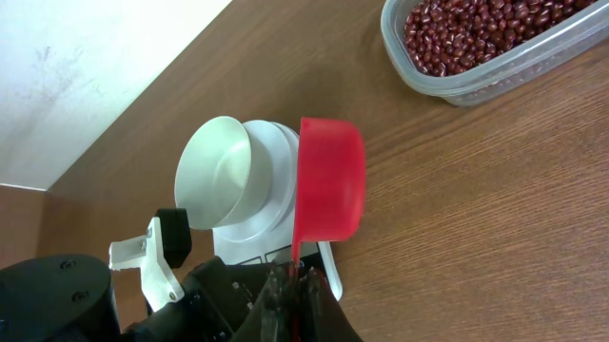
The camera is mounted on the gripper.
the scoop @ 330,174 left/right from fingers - 9 mm to the right.
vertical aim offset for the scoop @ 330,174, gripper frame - 29 mm up.
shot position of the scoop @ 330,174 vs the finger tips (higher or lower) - Higher.
